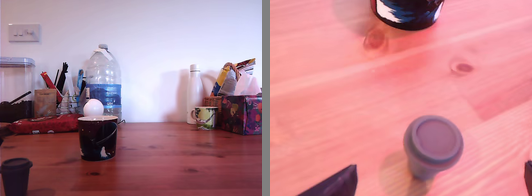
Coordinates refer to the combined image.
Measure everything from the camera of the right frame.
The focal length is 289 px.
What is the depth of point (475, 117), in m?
0.236
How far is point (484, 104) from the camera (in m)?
0.245
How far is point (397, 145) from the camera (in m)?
0.208
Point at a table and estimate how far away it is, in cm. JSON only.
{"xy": [298, 79], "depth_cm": 22.2}
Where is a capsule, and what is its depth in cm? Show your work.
Position in the image: (432, 145)
Opposite edges: (416, 118), (445, 170)
Apparent size = sqrt((445 - 416)**2 + (170 - 118)**2) = 60 px
Real size ~ 3.4 cm
Depth = focal length * real size / apparent size = 289 * 3.4 / 60 = 16.4 cm
